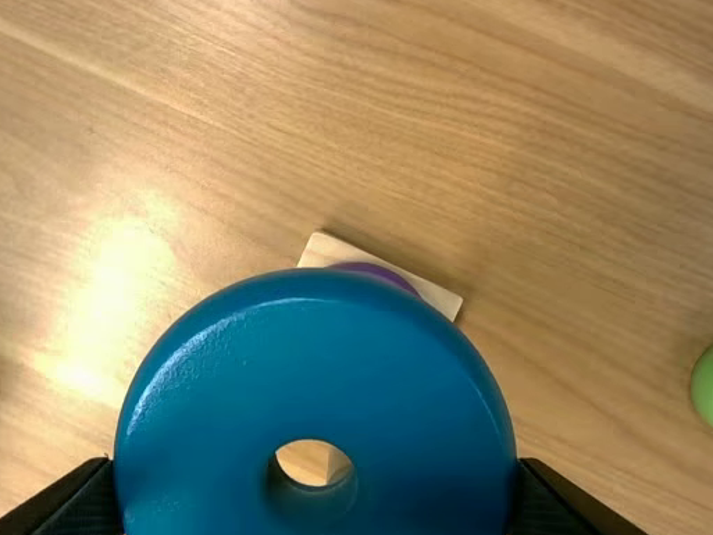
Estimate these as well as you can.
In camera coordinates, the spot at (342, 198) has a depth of 11.4 in.
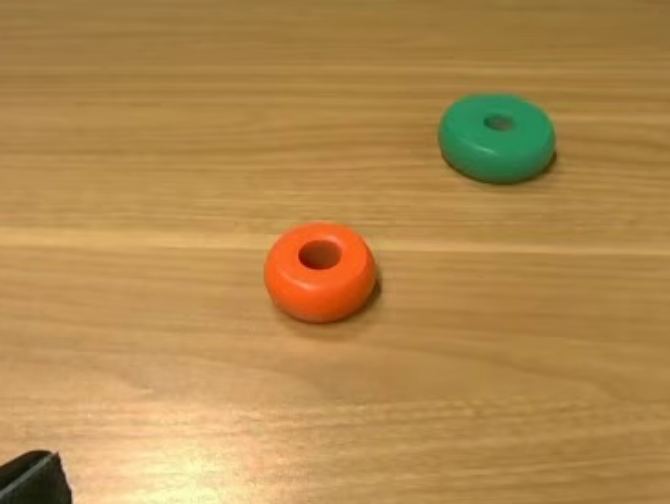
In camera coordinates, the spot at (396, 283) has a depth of 11.6 in.
